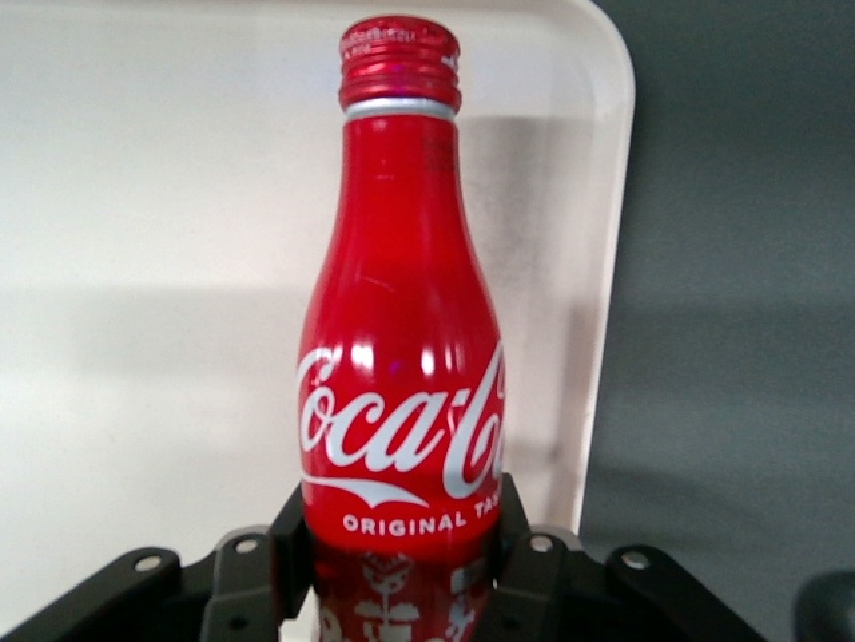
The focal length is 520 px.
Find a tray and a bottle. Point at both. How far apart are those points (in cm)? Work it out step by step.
Tray: at (170, 133), depth ≈ 18.7 cm
Bottle: at (402, 367), depth ≈ 10.0 cm
Gap in the image plane ≈ 12.0 cm
Depth gap = 18.7 − 10.0 = 8.7 cm
Straight-line distance = √(gap in the image plane² + depth gap²) = √(12.0² + 8.7²) = 14.8 cm
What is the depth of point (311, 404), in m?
0.107
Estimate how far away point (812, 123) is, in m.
0.165
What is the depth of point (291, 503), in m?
0.129
